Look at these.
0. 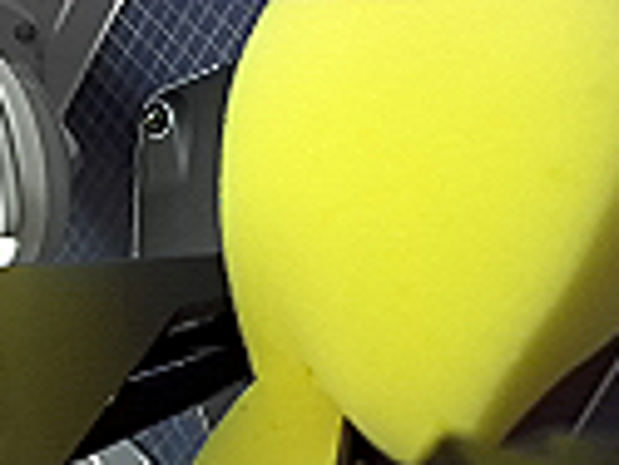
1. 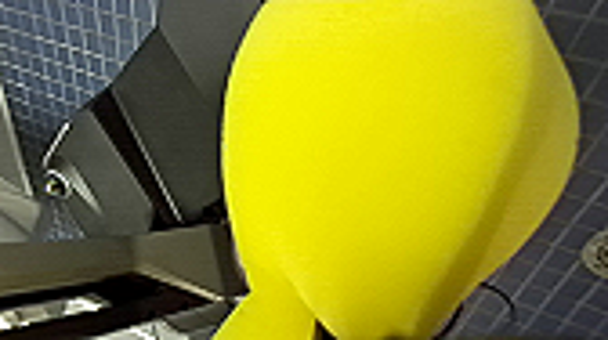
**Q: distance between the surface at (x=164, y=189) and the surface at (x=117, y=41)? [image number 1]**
39.5cm

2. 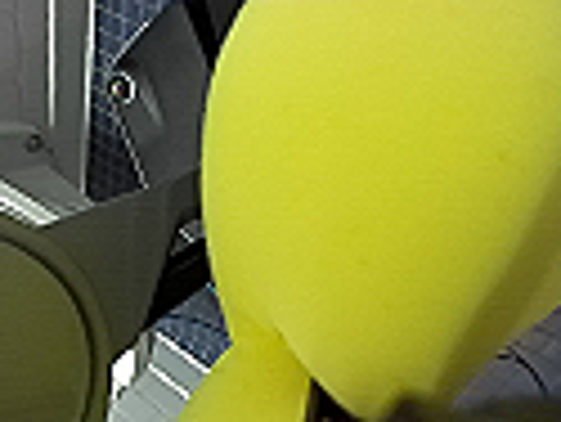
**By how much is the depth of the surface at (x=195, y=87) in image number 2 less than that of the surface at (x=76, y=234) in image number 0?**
50.4cm

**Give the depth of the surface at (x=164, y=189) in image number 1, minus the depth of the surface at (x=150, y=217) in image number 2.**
24.8cm

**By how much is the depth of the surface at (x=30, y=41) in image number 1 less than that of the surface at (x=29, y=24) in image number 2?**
16.5cm

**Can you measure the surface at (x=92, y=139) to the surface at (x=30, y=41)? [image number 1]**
49.1cm

